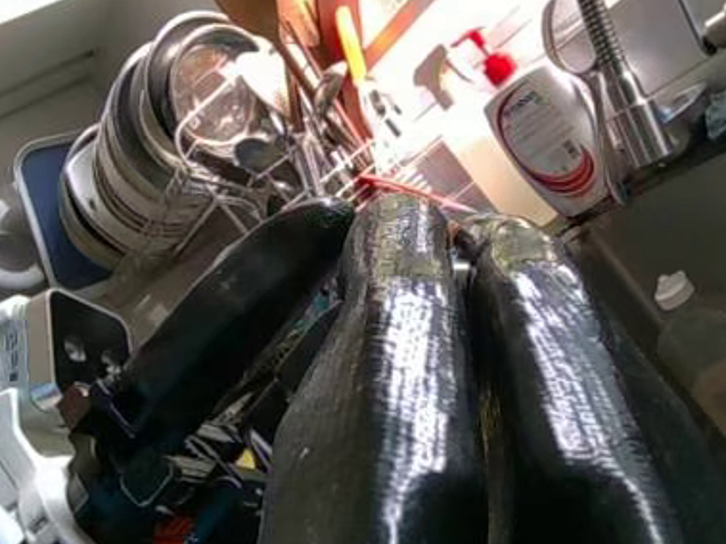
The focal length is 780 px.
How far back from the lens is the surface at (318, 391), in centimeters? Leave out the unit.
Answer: 6.3
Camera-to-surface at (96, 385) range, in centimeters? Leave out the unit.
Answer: 20.0
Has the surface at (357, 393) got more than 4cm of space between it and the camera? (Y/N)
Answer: Y
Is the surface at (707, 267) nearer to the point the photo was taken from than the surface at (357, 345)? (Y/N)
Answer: N
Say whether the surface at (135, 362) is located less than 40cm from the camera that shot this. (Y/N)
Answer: Y
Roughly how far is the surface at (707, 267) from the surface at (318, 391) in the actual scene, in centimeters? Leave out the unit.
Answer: 61.6
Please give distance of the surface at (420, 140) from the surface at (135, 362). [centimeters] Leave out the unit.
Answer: 66.5
